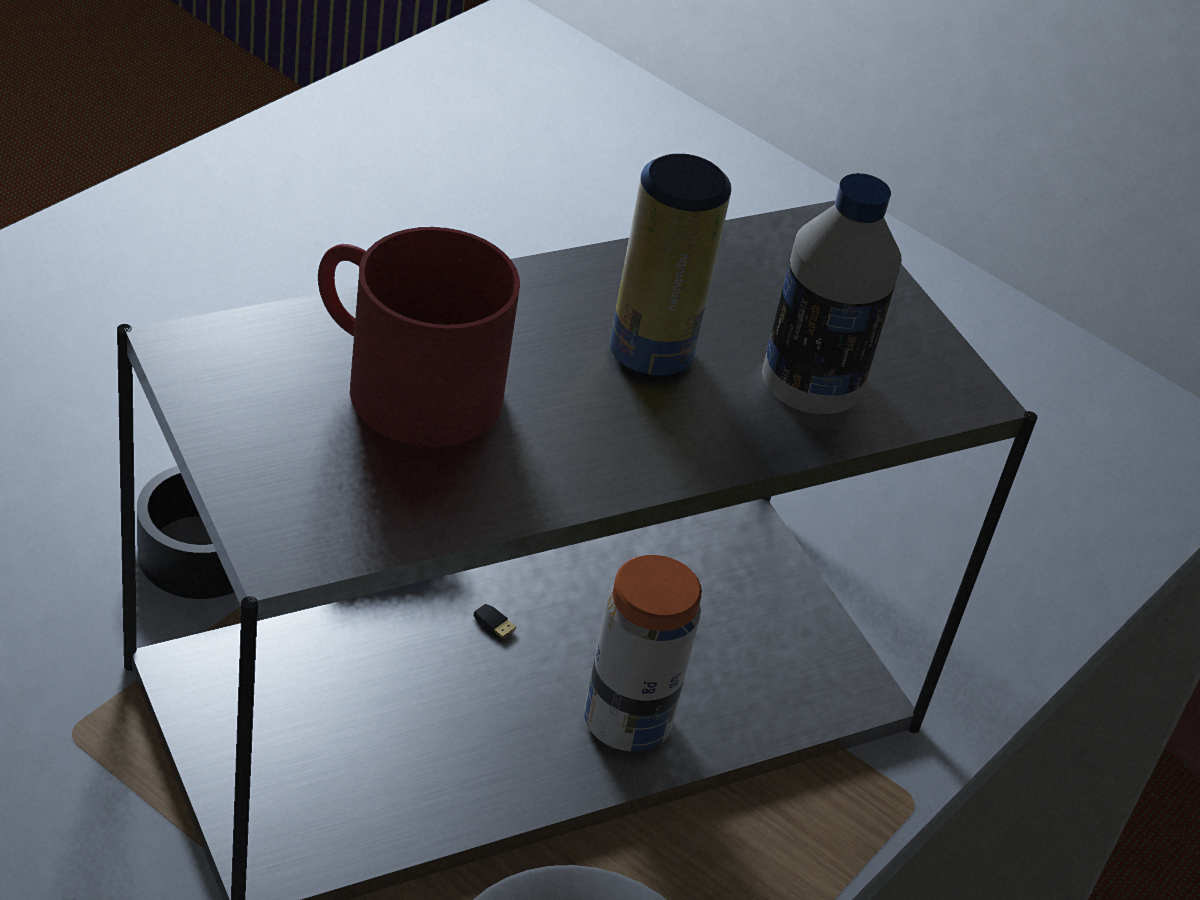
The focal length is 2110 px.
Question: What is the distance between the camera and the jar @ (643,652) (feet)? A rough figure will do.
Answer: 4 feet

Question: Checking: how far is the jar @ (643,652) from the bottle @ (834,301) (feet)? A rough figure will do.
Answer: 1 foot

Question: Camera distance of the spot at (1095,237) (feet)? A rough figure will do.
Answer: 6 feet

Question: Give me the depth of the bottle @ (834,301). Use feet. A rough figure will do.
Answer: 4 feet

Question: depth of the mug @ (422,360)
Use feet. A rough figure will do.
Answer: 4 feet

